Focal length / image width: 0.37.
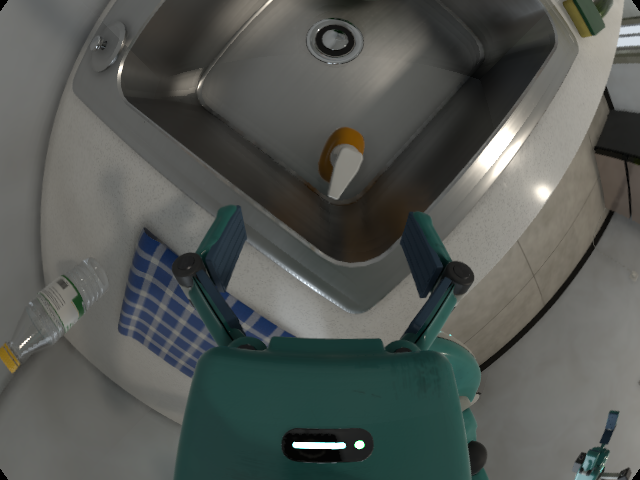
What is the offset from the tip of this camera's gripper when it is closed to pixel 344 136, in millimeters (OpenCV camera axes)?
(26, -112, 123)

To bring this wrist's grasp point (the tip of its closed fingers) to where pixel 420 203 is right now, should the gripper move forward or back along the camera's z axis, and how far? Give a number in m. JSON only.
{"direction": "forward", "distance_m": 0.093}

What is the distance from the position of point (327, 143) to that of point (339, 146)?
5.3 cm

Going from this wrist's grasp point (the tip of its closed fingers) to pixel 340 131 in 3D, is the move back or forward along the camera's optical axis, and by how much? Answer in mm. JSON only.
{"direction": "forward", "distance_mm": 129}

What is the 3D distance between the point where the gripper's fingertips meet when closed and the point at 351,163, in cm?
9.3

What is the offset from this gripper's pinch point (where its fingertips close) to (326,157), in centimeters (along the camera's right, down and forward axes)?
(0.5, -8.9, 13.4)

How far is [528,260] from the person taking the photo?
49.55 inches

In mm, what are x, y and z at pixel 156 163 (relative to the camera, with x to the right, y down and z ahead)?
(-166, -78, 192)

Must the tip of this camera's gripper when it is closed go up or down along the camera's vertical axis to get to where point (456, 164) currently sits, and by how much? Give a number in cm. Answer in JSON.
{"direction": "up", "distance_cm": 6.9}

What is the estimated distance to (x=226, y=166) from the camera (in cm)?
22.4

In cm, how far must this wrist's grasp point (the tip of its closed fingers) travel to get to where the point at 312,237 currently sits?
10.8

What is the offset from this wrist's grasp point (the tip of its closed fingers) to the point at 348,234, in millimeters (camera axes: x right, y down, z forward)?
(33, 2, 157)

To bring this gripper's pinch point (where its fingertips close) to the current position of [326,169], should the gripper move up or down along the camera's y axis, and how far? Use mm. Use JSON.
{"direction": "up", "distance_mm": 75}

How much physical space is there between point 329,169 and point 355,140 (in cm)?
4.7

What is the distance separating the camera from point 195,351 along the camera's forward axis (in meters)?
0.29

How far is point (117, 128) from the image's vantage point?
0.569 feet

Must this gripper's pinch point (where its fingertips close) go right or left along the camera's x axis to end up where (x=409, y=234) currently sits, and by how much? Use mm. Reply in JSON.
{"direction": "right", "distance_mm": 47}

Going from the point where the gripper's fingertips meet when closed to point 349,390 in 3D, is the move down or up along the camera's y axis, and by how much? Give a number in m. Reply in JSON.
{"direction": "down", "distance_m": 0.043}

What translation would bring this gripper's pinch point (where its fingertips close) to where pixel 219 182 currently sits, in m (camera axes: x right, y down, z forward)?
(-0.096, -0.044, 0.067)

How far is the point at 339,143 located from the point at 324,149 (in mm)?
28
